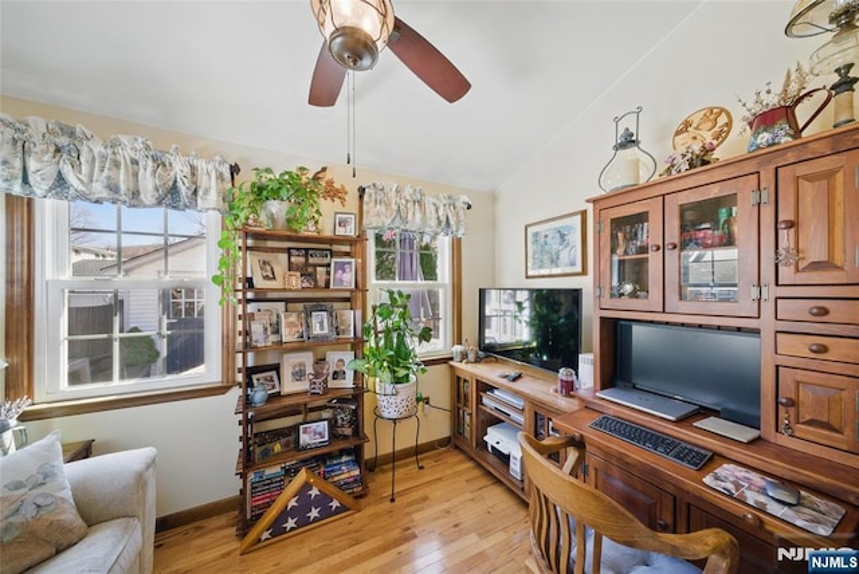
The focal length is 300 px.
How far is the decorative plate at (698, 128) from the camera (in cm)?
147.5
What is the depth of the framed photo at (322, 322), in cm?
204.7
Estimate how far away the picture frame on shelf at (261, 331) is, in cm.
186.3
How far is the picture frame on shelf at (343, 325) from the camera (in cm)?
215.8
